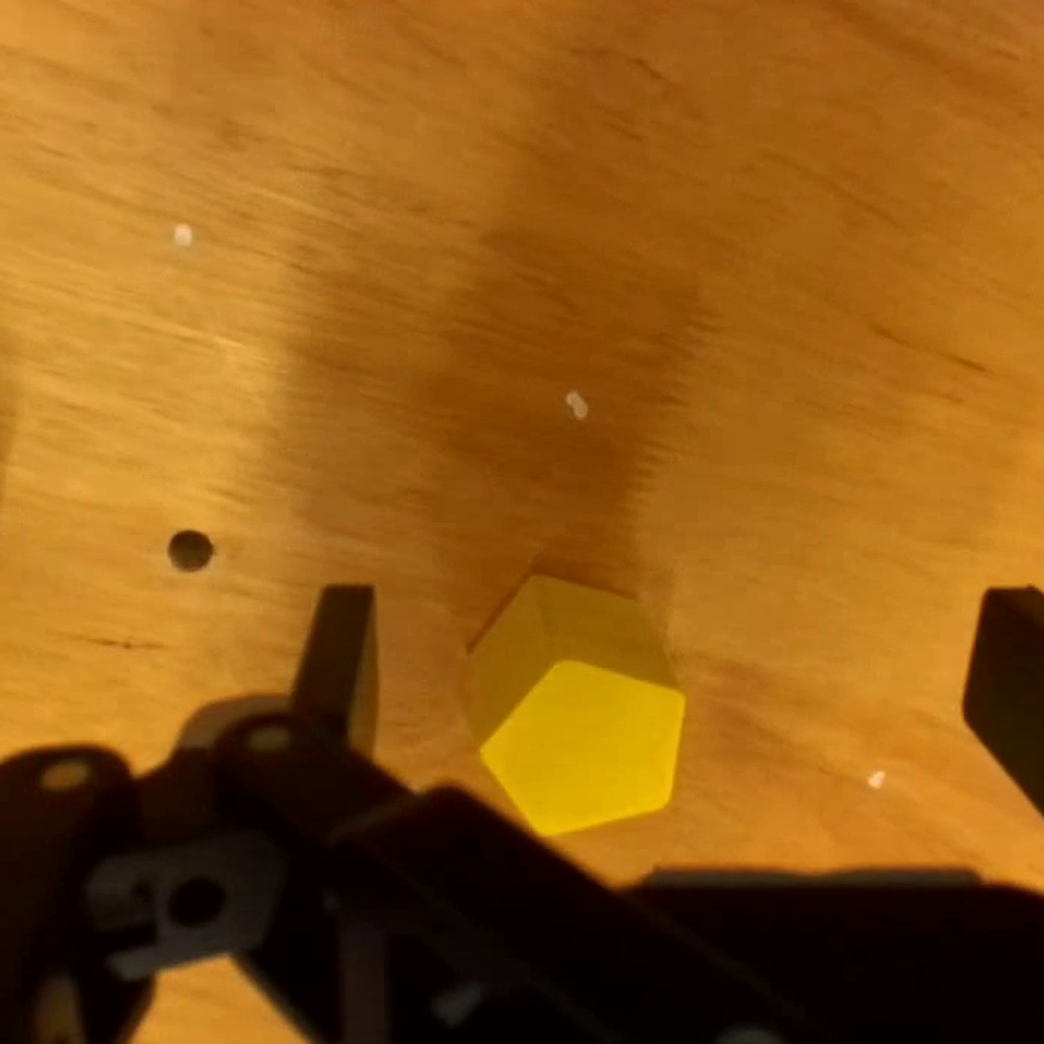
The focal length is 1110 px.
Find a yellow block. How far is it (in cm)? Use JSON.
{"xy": [585, 748], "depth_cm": 20.2}
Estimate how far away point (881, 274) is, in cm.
21.8
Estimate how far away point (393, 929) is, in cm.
9.1
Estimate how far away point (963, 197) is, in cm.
21.4
